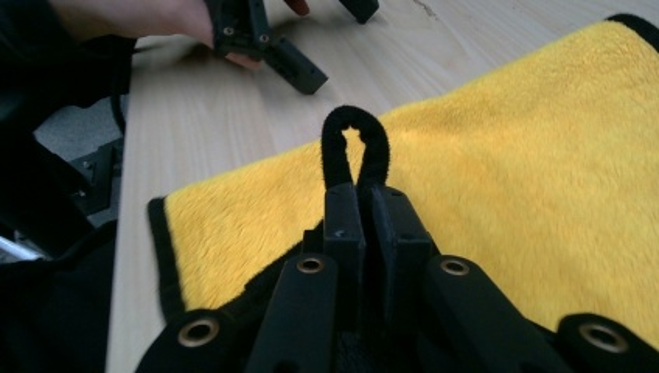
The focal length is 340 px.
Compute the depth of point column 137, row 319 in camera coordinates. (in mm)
167 millimeters
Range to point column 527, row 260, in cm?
14.4 centimeters
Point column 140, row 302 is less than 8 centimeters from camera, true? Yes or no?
no
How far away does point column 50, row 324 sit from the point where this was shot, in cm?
26.2 centimeters
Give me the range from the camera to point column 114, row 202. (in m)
1.197 meters
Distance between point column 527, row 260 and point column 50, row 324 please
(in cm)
33.3 centimeters
